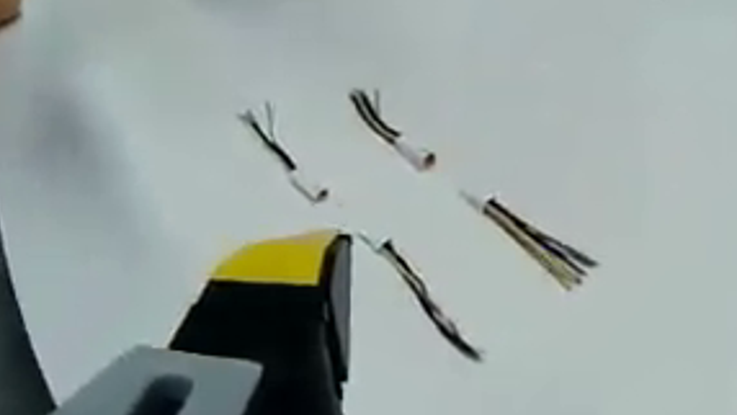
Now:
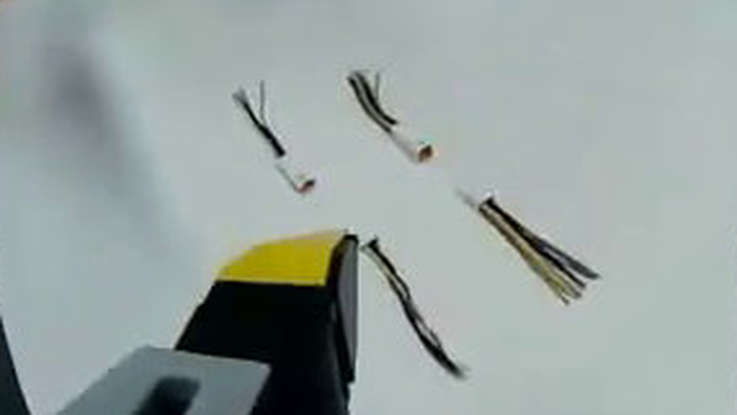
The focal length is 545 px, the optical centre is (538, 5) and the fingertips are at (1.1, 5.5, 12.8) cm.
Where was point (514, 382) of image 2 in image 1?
[526, 363]
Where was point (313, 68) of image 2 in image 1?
[314, 87]
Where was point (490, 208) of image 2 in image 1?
[494, 208]
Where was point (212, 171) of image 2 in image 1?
[218, 188]
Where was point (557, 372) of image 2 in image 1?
[565, 352]
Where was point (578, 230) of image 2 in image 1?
[575, 225]
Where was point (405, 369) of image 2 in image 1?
[420, 358]
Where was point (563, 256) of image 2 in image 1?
[564, 248]
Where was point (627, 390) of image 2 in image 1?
[631, 367]
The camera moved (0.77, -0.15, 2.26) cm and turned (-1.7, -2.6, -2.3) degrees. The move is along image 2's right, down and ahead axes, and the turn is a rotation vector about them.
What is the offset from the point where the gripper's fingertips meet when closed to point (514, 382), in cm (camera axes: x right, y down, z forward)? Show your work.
Match in image 1: (526, 363)
Lens distortion: too large to triangulate
Depth by eye: about 17.7 cm
Right of the camera: about -1.0 cm
Down from the camera: about 14.9 cm
Offset = (right, down, depth) - fingertips = (-1.0, 14.9, 17.7) - (1.1, 5.5, 12.8) = (-2.1, 9.4, 4.9) cm
Between the fingers? no
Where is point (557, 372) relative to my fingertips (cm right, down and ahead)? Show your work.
Match in image 1: (565, 352)
Lens distortion: too large to triangulate
Depth by eye: about 18.3 cm
Right of the camera: about 0.8 cm
Down from the camera: about 14.8 cm
Offset = (right, down, depth) - fingertips = (0.8, 14.8, 18.3) - (1.1, 5.5, 12.8) = (-0.3, 9.3, 5.5) cm
Between the fingers? no
